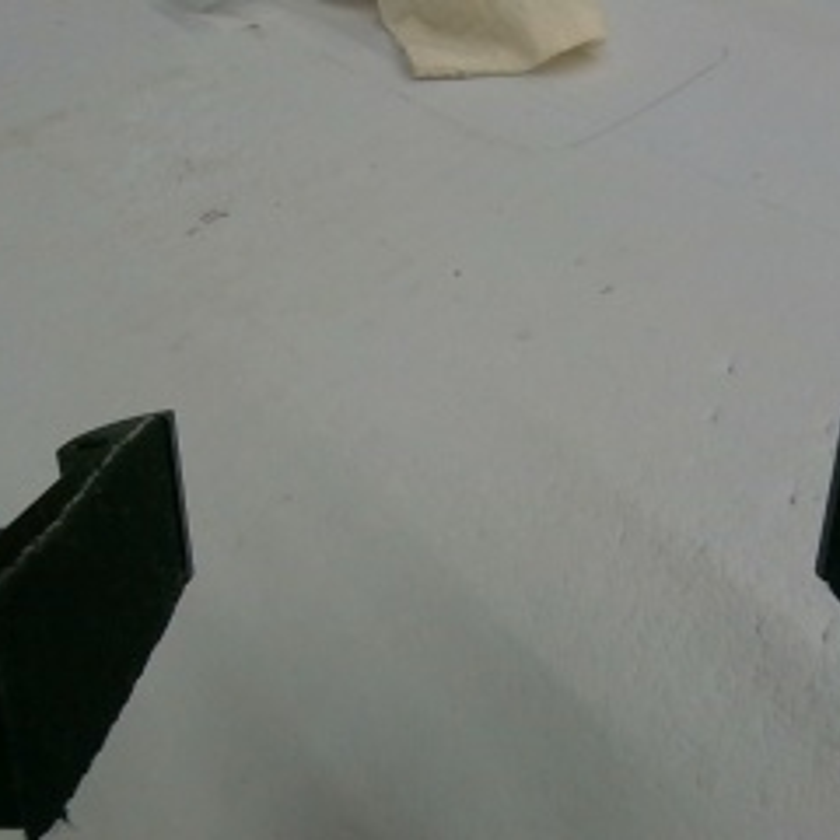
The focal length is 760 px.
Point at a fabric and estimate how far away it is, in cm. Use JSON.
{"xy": [463, 36], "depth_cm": 32.3}
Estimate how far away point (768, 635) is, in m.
0.15
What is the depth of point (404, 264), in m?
0.23
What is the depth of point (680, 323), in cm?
21.5
